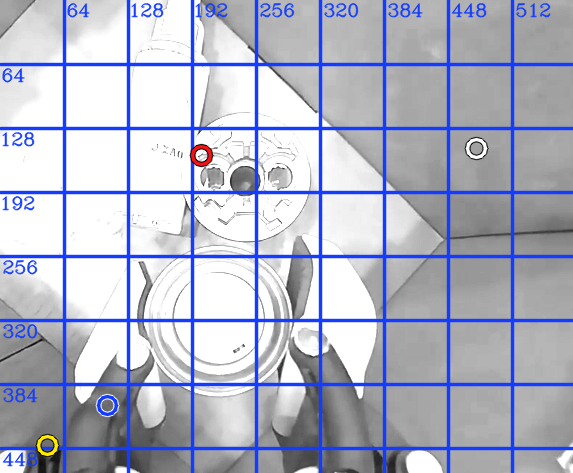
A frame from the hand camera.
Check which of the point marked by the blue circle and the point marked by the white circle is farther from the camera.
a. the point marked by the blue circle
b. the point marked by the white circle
b. the point marked by the white circle
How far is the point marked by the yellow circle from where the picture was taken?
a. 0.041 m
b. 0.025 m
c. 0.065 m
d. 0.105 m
c. 0.065 m
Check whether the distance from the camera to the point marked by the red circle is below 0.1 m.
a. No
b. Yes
a. No
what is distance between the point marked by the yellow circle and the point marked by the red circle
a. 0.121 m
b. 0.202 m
a. 0.121 m
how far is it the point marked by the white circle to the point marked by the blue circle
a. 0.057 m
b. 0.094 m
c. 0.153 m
c. 0.153 m
